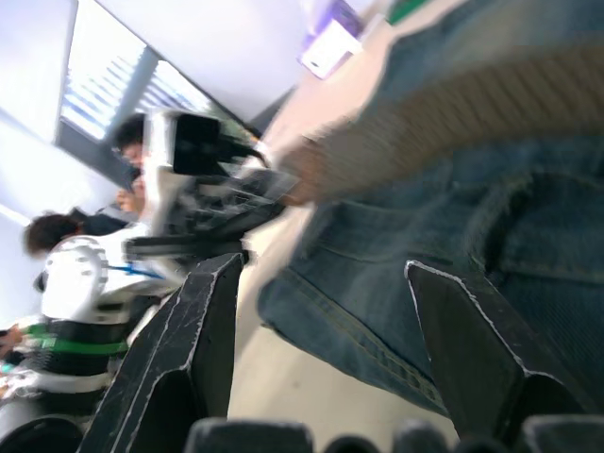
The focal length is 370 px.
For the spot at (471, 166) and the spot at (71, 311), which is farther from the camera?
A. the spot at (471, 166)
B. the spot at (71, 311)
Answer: B
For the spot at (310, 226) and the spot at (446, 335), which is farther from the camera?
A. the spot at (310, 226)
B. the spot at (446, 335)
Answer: A
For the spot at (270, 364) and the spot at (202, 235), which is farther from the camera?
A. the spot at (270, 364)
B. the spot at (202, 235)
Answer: A
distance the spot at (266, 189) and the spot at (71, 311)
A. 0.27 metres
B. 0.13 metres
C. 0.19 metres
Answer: C
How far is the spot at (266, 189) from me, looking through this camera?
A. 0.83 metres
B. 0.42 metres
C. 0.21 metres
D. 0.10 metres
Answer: C
